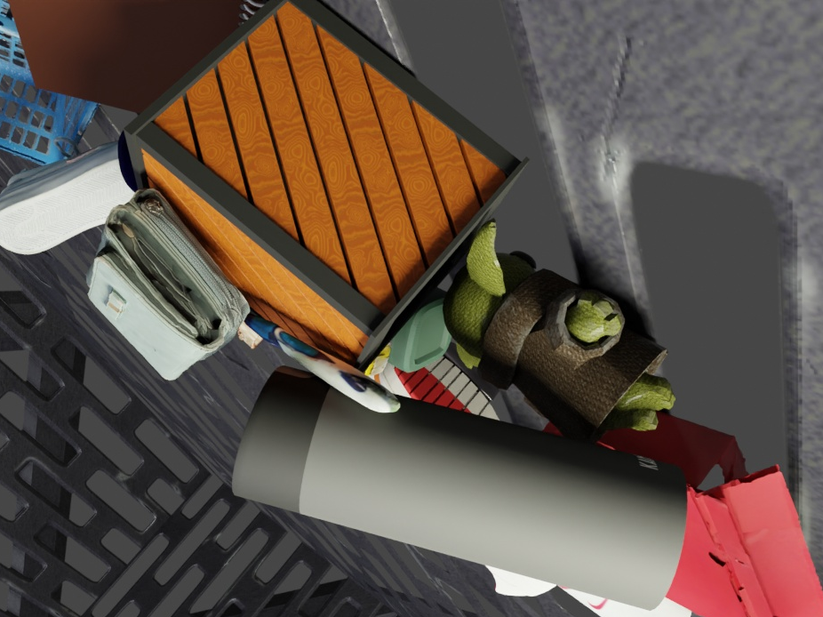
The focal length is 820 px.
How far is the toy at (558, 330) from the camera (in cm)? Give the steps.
Edge pixels: (460, 270), (666, 411)
True size parallel to the image plane ≈ 15.8 cm
Size in pixels = √((666 - 460)² + (411 - 270)²) = 250 px
Depth = focal length · true size / size in pixels = 820 · 15.8 / 250 = 51.8 cm
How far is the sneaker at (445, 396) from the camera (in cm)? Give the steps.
Edge pixels: (422, 370), (547, 592)
True size parallel to the image plane ≈ 21.6 cm
Size in pixels = √((547 - 422)² + (592 - 370)²) = 255 px
Depth = focal length · true size / size in pixels = 820 · 21.6 / 255 = 69.5 cm
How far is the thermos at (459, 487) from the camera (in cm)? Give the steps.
Edge pixels: (244, 427), (683, 542)
True size parallel to the image plane ≈ 26.3 cm
Size in pixels = √((683 - 244)² + (542 - 427)²) = 454 px
Depth = focal length · true size / size in pixels = 820 · 26.3 / 454 = 47.5 cm
